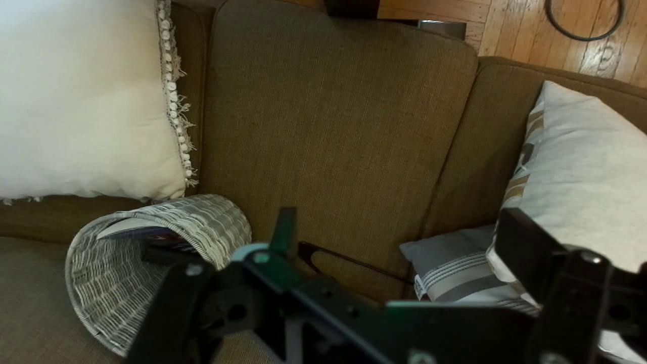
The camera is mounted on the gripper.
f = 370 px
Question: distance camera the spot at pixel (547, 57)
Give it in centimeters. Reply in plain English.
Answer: Along the camera's viewing axis, the spot at pixel (547, 57) is 99.8 cm out.

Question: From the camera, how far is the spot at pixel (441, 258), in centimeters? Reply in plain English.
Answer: Relative to the camera, the spot at pixel (441, 258) sits at a depth of 74.2 cm.

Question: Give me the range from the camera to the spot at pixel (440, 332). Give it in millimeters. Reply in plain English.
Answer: The spot at pixel (440, 332) has a depth from the camera of 86 mm.

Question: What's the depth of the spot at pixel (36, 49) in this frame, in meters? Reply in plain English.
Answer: The camera is separated from the spot at pixel (36, 49) by 0.638 m.

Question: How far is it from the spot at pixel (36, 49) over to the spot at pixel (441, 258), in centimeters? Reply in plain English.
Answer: In the real scene, the spot at pixel (36, 49) and the spot at pixel (441, 258) are separated by 82.6 cm, point to point.

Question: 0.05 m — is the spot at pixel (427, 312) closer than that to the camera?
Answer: Nope

